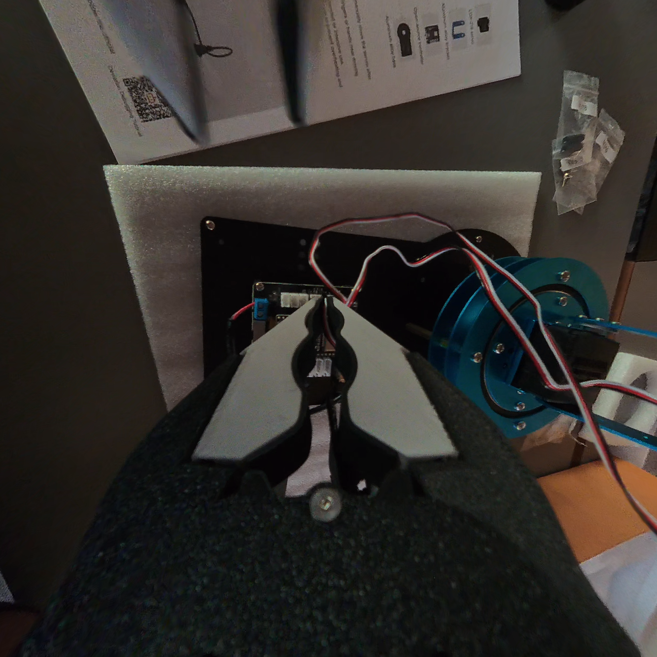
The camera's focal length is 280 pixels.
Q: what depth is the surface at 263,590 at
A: 4.1 centimetres
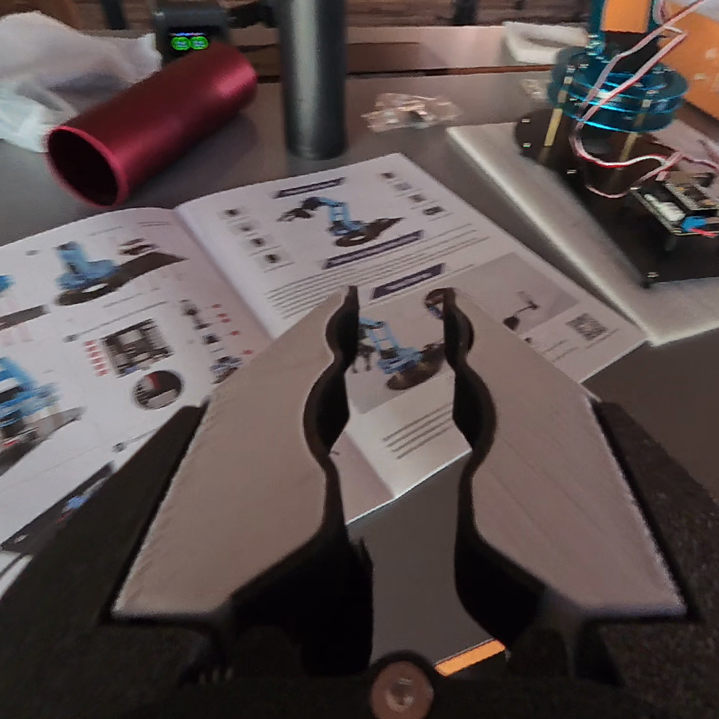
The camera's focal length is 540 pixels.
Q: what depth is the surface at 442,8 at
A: 316.9 centimetres
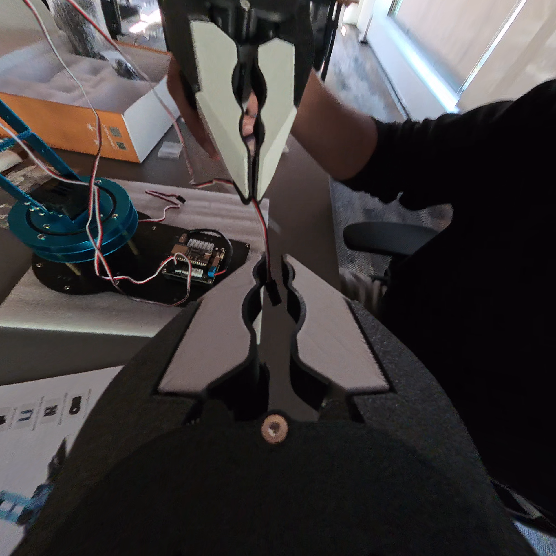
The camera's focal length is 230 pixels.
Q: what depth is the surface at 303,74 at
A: 14.8 centimetres
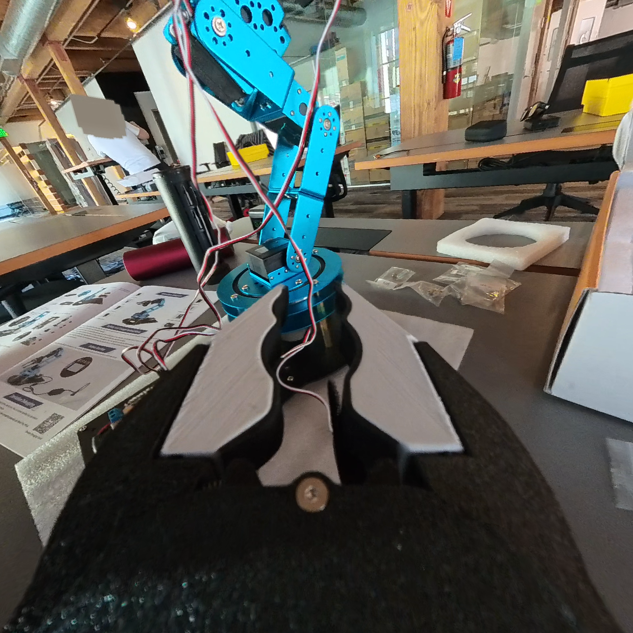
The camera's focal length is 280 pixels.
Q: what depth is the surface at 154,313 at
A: 43.5 centimetres
